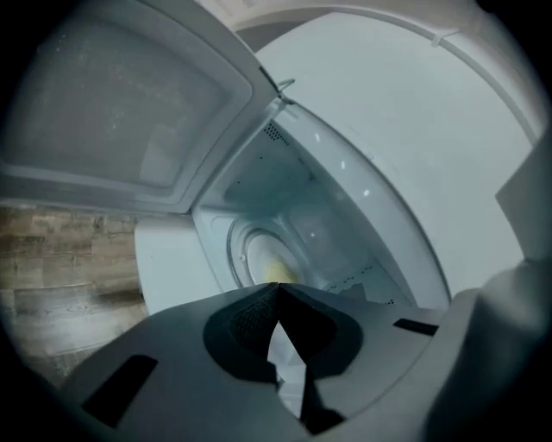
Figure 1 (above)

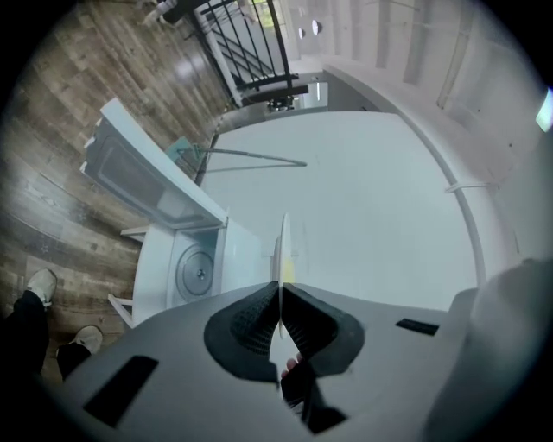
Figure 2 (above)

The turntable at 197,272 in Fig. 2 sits 0.43 metres from the camera.
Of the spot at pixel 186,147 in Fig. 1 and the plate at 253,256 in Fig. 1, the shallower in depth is the spot at pixel 186,147 in Fig. 1.
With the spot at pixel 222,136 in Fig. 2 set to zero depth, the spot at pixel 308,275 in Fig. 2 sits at -0.59 metres.
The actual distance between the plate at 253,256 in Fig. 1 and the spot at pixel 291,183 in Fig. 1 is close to 0.20 metres.
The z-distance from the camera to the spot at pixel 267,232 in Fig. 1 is 0.31 metres.
